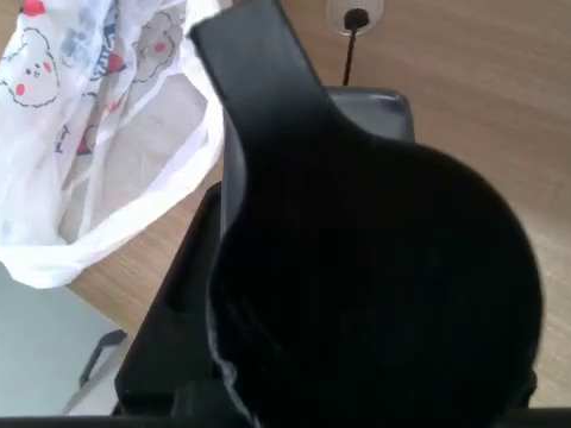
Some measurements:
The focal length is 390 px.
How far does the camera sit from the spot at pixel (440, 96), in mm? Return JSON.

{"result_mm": 364}

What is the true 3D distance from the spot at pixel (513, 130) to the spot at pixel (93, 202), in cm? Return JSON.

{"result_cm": 40.5}

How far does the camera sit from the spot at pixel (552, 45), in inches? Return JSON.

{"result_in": 14.0}

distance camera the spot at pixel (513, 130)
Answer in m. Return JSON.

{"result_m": 0.347}

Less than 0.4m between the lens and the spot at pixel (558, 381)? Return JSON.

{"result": true}

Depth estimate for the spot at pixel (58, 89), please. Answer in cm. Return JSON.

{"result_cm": 38.5}

